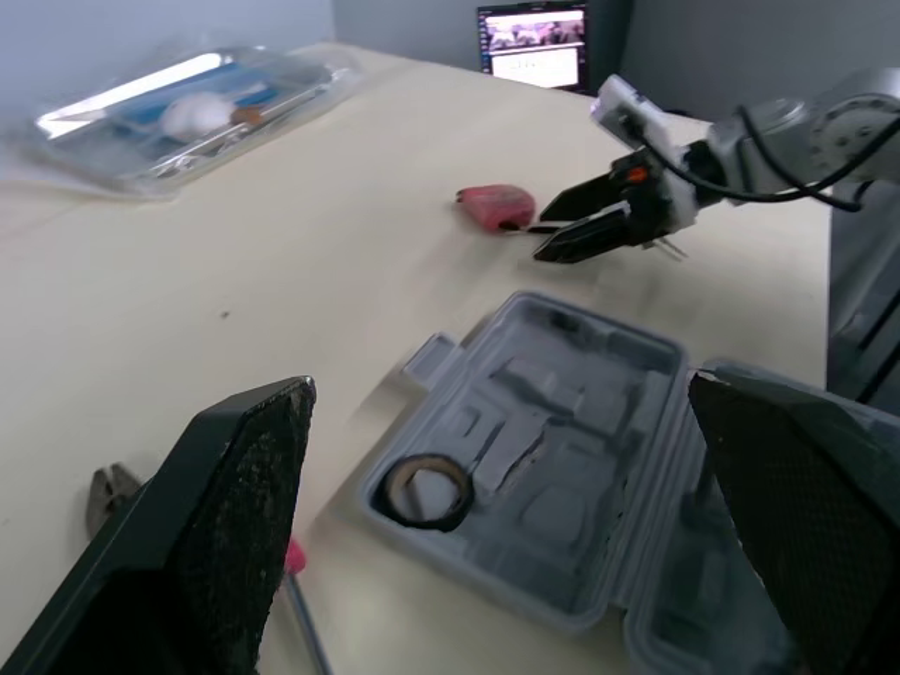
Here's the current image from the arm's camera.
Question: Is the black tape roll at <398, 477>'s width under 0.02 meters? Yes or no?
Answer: No.

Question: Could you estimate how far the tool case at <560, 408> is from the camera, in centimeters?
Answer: Approximately 30.7 centimeters.

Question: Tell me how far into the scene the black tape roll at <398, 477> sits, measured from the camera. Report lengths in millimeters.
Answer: Roughly 266 millimeters.

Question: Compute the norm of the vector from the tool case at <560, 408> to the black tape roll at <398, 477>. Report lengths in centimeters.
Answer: Estimated: 9.8 centimeters.

